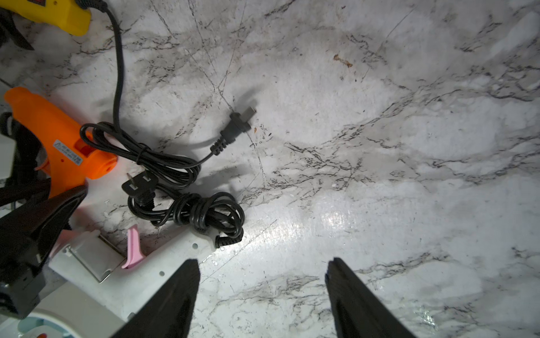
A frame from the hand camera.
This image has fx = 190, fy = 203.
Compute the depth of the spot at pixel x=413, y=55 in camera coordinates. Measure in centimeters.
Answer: 16.5
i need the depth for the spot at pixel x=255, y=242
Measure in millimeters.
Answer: 218
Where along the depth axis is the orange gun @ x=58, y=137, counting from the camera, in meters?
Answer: 0.180
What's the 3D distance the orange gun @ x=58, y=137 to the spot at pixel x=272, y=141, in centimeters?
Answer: 20.4
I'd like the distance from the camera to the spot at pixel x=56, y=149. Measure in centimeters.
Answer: 18.2
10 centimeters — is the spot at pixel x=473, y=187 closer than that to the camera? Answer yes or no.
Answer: no
